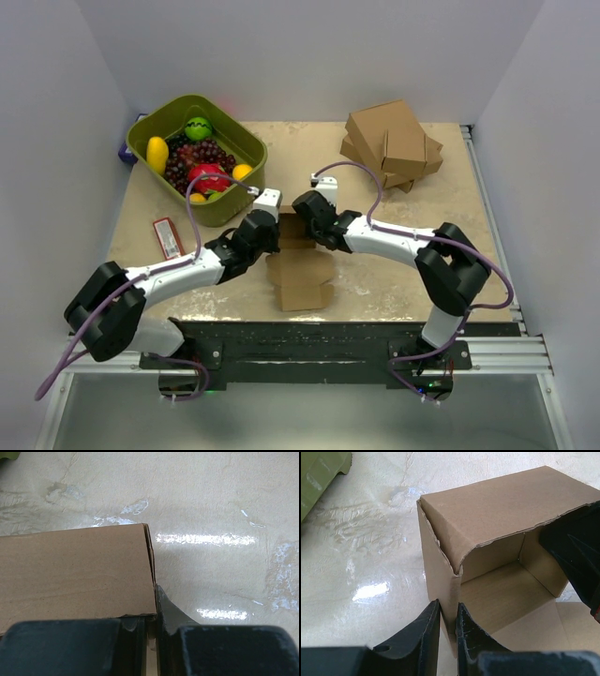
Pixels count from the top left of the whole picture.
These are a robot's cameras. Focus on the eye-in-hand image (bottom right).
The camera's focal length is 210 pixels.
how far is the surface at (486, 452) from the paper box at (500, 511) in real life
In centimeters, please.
19.2 centimeters
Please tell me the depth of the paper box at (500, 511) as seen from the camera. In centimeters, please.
10.7 centimeters
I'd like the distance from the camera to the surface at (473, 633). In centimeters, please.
9.0 centimeters
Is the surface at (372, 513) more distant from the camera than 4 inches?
yes
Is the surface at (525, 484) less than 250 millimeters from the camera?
yes
